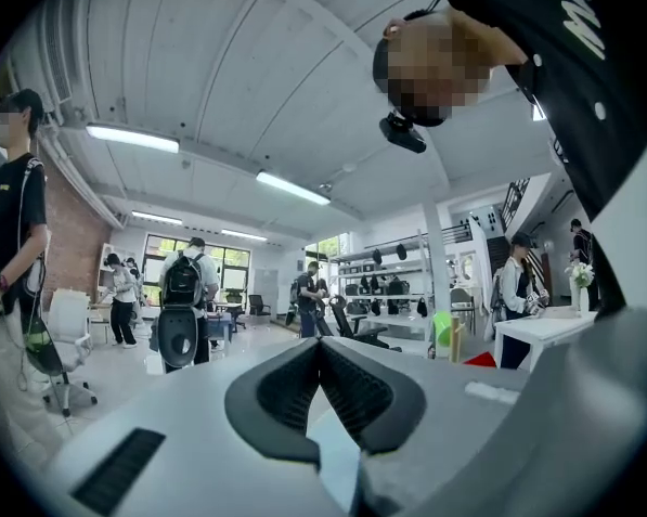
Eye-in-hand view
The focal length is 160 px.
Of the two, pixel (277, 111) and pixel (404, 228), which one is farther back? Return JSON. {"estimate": "pixel (404, 228)"}
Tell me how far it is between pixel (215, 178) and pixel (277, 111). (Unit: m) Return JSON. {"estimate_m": 1.67}
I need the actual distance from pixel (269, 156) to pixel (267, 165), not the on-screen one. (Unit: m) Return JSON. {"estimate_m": 0.19}
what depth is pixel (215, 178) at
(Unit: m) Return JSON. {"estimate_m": 2.29}
